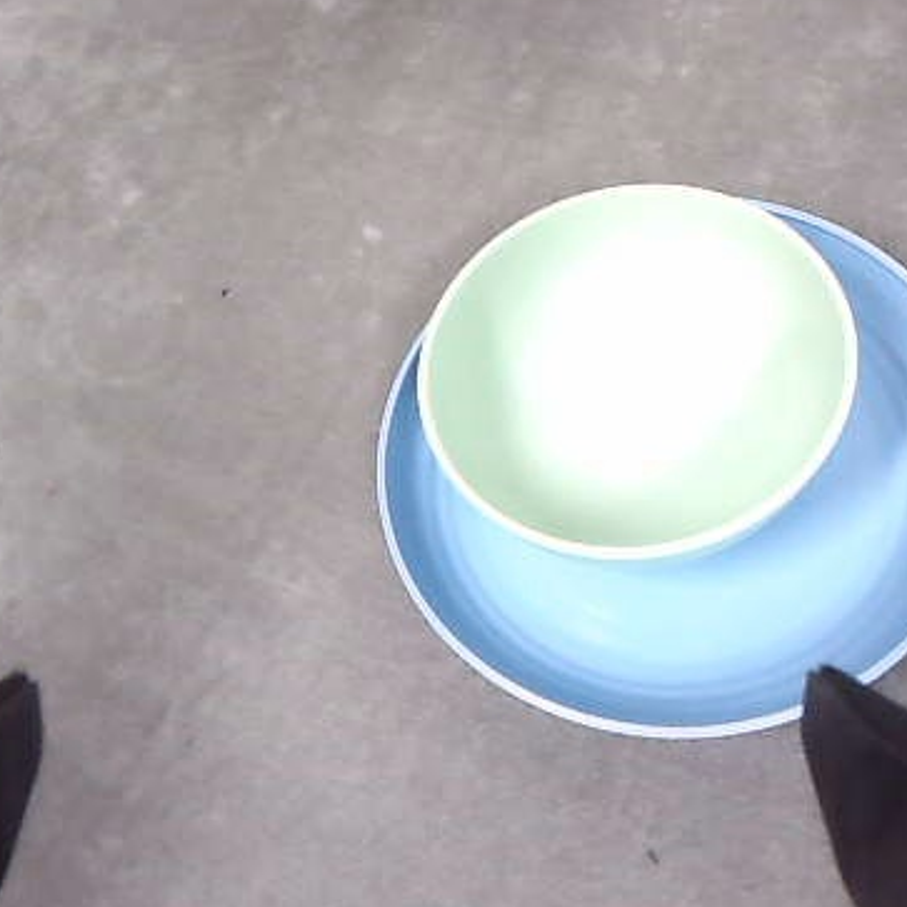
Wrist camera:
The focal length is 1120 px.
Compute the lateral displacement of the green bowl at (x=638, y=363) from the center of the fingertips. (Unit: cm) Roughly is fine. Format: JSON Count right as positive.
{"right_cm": 8}

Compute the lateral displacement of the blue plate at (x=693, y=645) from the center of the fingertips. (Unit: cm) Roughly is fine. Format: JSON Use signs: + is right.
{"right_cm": 9}

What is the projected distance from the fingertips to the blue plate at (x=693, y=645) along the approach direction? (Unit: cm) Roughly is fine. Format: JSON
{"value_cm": 21}

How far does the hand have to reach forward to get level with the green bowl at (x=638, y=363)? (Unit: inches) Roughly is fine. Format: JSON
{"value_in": 12}

